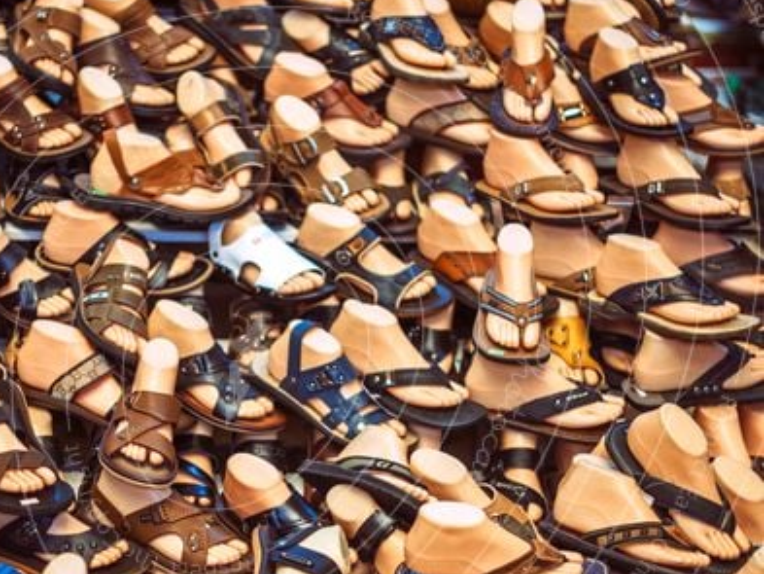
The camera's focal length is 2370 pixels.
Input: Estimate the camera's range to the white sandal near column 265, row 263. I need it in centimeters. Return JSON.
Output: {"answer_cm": 319.8}
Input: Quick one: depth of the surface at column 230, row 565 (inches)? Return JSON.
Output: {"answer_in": 113.8}
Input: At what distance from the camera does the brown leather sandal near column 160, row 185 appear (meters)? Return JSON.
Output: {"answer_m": 3.262}
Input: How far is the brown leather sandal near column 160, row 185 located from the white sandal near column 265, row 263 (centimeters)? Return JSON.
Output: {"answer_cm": 19.3}
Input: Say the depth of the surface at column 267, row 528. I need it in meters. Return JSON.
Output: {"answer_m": 2.920}
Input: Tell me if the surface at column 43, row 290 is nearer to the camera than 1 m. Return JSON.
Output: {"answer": false}
